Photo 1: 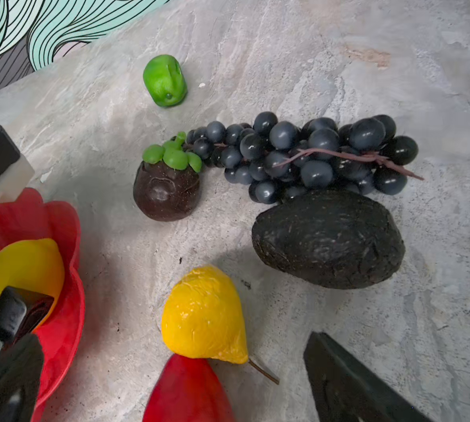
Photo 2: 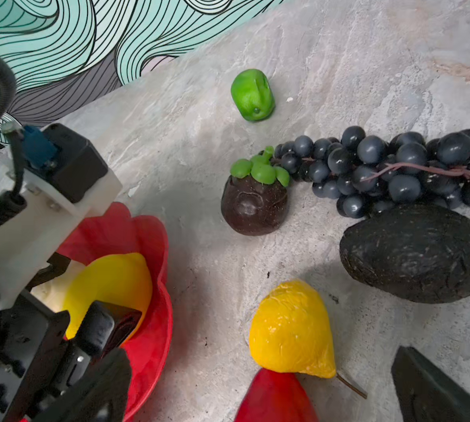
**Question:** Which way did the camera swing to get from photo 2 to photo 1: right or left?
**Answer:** Right.

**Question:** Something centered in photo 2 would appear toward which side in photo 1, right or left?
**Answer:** Left.

